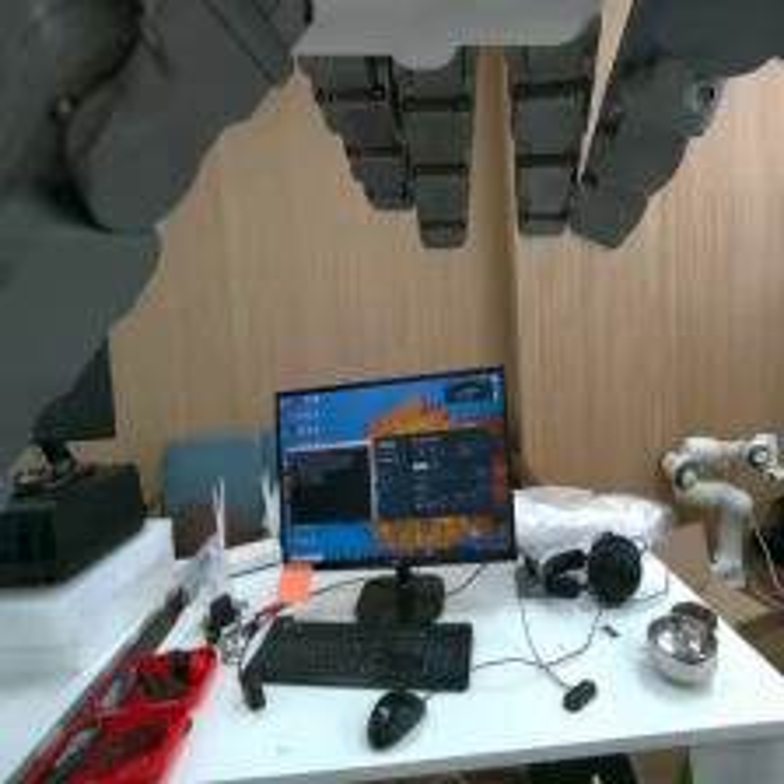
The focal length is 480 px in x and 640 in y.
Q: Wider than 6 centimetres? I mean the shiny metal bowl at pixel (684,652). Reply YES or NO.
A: YES
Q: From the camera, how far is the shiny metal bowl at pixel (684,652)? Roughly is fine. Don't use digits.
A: eighty centimetres
